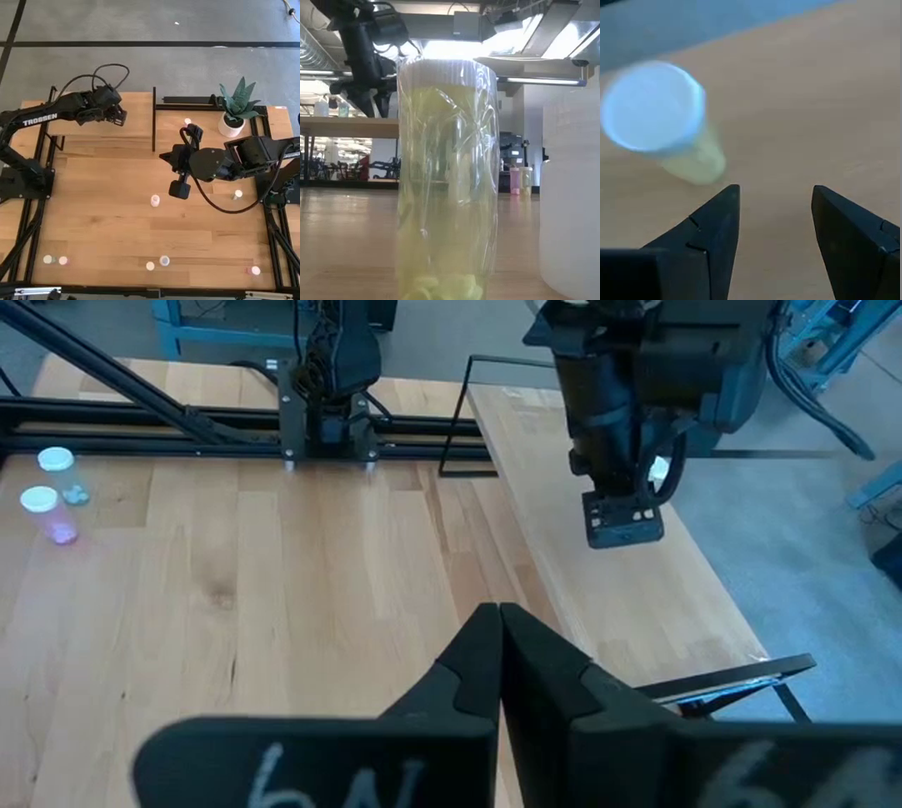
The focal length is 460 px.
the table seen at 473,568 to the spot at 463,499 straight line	0.1 metres.
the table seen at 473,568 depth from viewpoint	0.6 metres.
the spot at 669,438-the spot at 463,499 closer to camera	The spot at 669,438.
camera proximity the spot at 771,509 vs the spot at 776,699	The spot at 776,699.
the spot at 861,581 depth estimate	2.3 metres.
